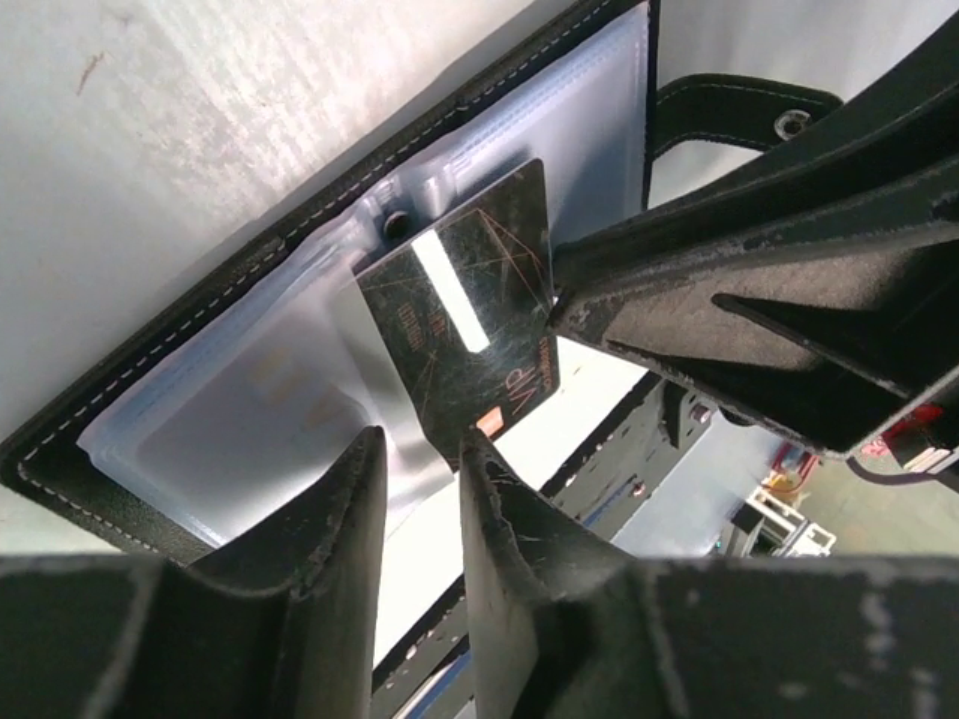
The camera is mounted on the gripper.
Q: how far are the fingertips from the dark glossy credit card? Use millimetres. Format: JSON
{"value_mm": 35}
